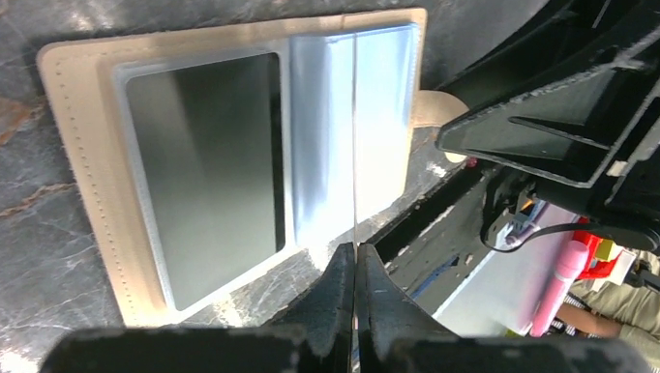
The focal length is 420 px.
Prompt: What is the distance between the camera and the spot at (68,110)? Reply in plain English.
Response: The camera is separated from the spot at (68,110) by 11.7 cm.

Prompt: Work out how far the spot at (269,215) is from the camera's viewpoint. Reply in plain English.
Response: The range from the camera to the spot at (269,215) is 18.4 cm.

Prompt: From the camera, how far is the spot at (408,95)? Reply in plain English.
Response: The spot at (408,95) sits 20.5 cm from the camera.

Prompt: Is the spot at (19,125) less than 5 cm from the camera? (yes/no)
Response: No

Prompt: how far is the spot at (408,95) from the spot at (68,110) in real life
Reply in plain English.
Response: The spot at (68,110) and the spot at (408,95) are 14.2 cm apart.

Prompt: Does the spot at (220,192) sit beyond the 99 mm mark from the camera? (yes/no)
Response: Yes

